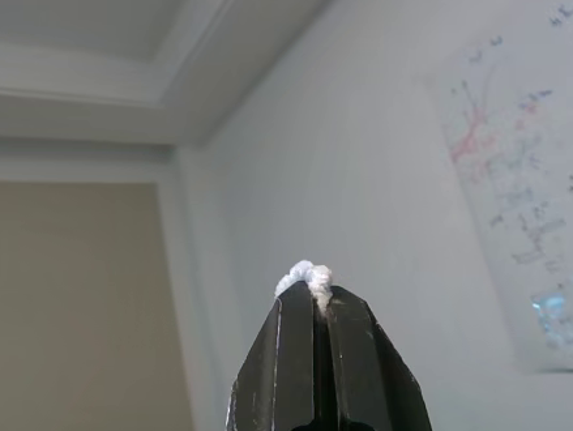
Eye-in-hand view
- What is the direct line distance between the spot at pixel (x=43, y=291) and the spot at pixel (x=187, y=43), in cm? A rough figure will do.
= 116
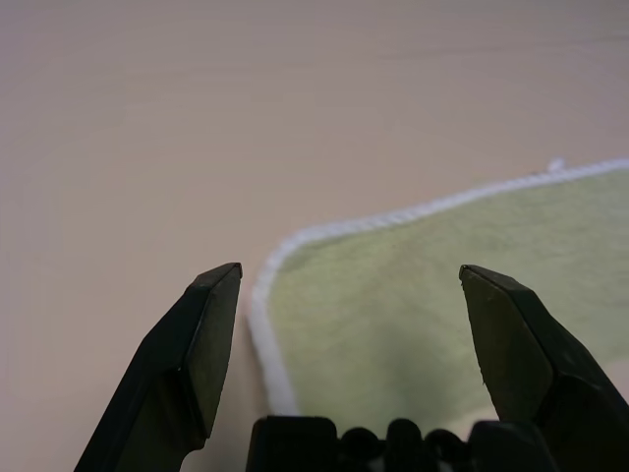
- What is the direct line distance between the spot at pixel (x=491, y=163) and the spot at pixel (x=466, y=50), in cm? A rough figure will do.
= 23
